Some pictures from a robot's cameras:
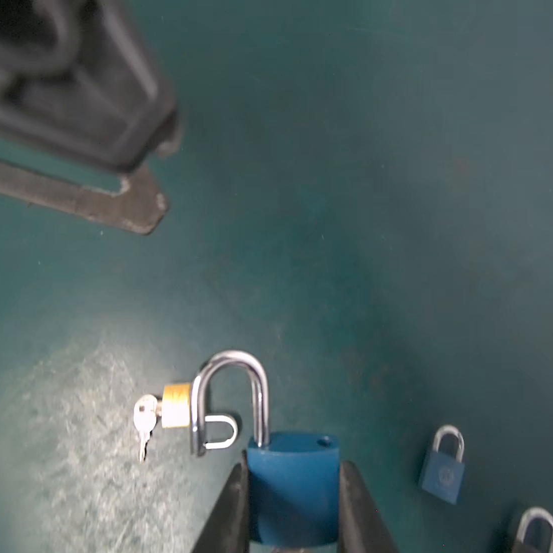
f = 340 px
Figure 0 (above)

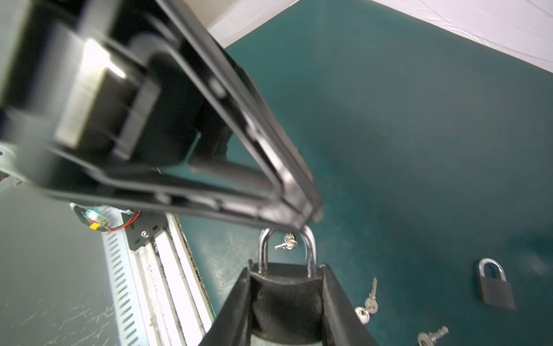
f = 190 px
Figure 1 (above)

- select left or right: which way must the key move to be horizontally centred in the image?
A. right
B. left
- B
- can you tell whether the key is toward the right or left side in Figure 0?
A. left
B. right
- A
